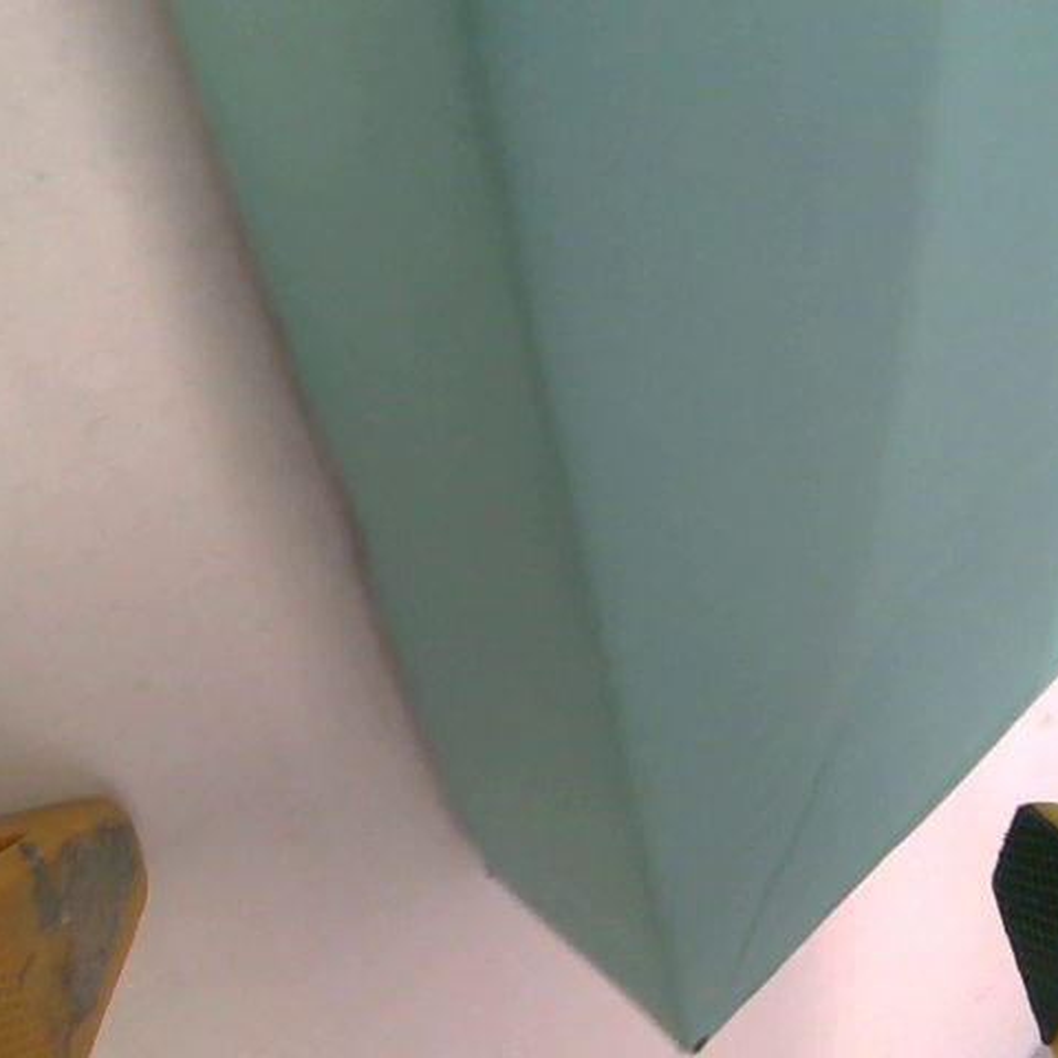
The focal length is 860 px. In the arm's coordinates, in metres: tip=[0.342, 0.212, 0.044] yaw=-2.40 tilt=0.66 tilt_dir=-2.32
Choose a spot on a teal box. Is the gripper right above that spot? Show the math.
Teal box: at (724, 329)
Spot straight below the gripper: (569, 854)
Error right in the image ~ 0.005 m
Error up in the image ~ 0.058 m
Image right, in the arm's axes = (cos(yaw), sin(yaw)) = (cos(-2.40), sin(-2.40)) = (-0.737, -0.675)
Image up, in the arm's axes = (-sin(yaw), cos(yaw)) = (0.675, -0.737)
Move = error right * image right + error up * image up = 0.005 * (-0.737, -0.675) + 0.058 * (0.675, -0.737) = (0.035, -0.046) m
New position = tip + move = (0.342, 0.212) + (0.035, -0.046) = (0.377, 0.166) m
Length of the move = sqrt(0.035**2 + (-0.046)**2) = 0.058 m
Lined up (within 0.02 m)? 0.058 >= 0.02, so no
